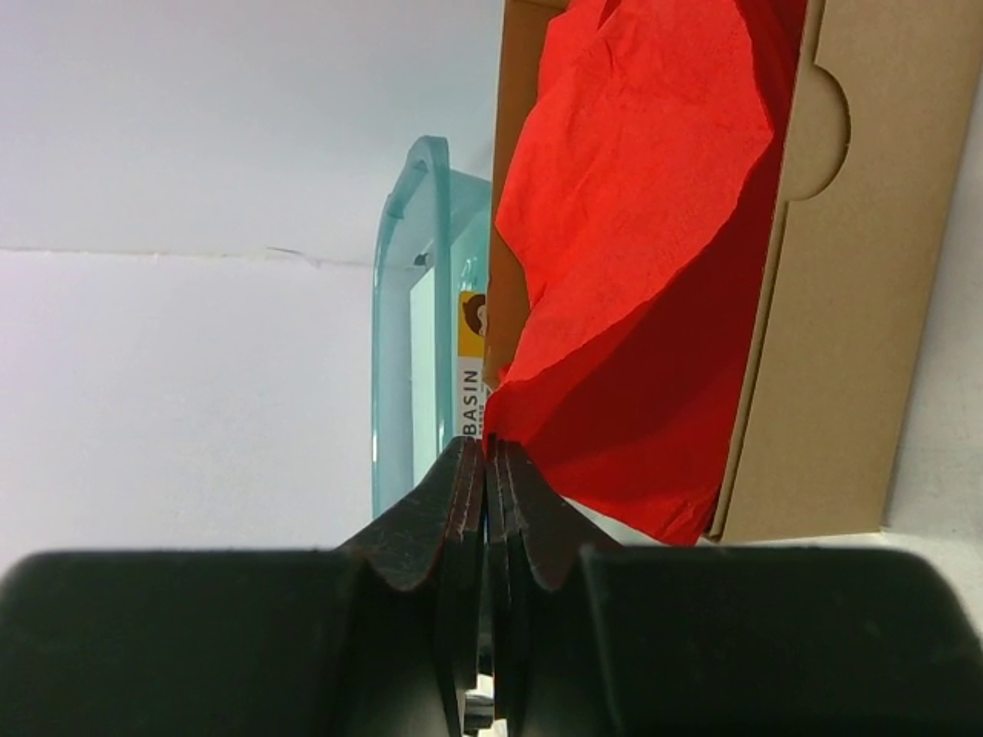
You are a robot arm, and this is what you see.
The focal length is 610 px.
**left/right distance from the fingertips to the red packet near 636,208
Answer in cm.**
5.8 cm to the right

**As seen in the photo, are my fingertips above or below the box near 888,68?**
below

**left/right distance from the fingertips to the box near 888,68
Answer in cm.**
9.8 cm to the right

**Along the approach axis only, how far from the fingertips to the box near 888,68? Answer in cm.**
6.4 cm

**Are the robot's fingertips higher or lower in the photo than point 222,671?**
higher

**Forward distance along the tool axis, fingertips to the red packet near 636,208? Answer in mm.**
108 mm

